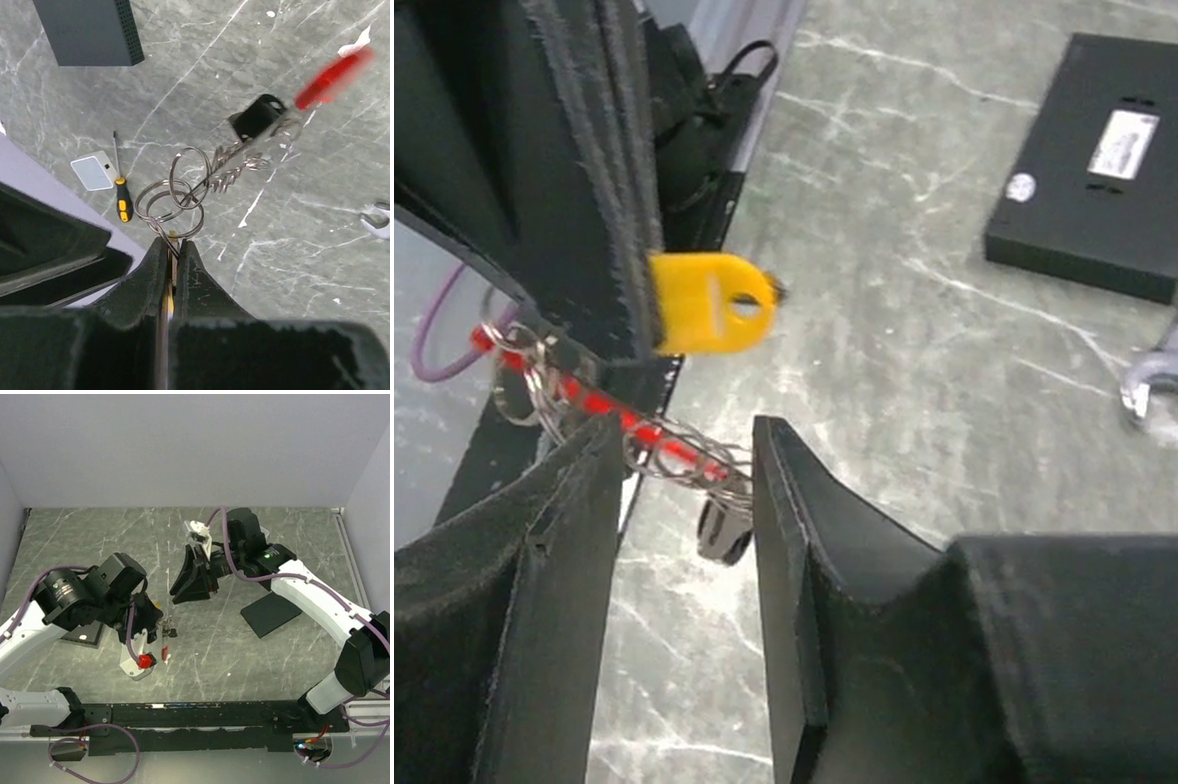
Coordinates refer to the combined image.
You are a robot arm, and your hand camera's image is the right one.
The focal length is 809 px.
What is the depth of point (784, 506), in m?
0.098
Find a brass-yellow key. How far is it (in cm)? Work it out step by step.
Location: (710, 301)
Edge pixels: (658, 304), (777, 304)
Size in the image = 777 - 658 = 119 px
Actual size ≈ 2.5 cm
Distance = focal length · actual size / size in the image = 809 · 2.5 / 119 = 17.0 cm
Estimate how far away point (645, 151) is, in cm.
16.7
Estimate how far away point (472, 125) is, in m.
0.149
